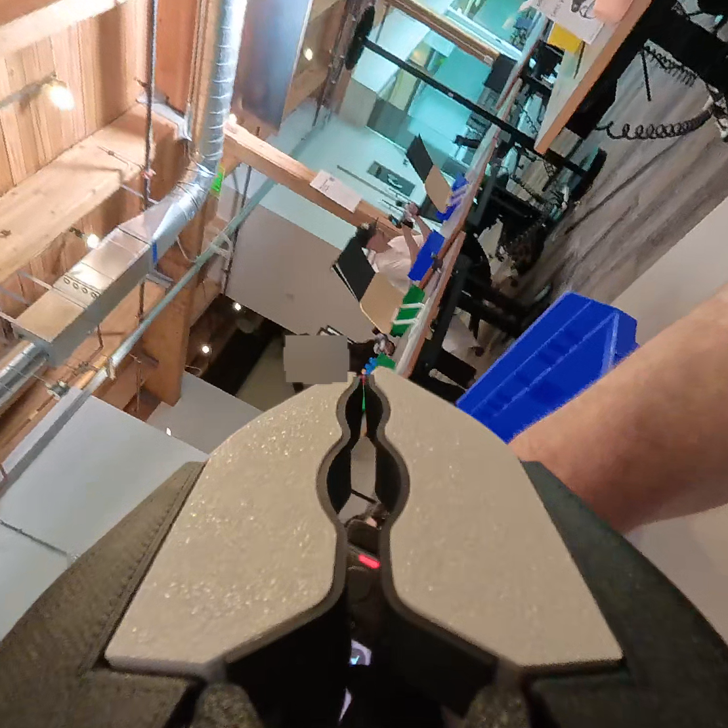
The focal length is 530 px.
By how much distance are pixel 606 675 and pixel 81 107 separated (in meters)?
4.768

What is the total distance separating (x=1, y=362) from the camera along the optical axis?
10.632ft

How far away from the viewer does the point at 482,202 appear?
11.695ft

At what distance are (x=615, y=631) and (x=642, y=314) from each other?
61.8 centimetres

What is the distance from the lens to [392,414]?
0.107m

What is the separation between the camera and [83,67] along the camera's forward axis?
3.820m

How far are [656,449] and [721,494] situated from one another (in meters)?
0.028

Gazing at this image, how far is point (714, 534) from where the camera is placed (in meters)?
0.347

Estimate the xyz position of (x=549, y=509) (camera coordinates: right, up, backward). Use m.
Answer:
(0.030, -0.024, -0.082)

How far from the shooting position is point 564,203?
12.916 feet

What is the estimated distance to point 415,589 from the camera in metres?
0.069

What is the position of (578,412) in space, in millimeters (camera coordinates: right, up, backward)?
(79, -19, -193)

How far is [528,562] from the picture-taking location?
0.073 metres

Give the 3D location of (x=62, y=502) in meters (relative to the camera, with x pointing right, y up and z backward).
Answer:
(-2.536, -1.204, -4.372)

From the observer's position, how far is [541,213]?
13.630ft
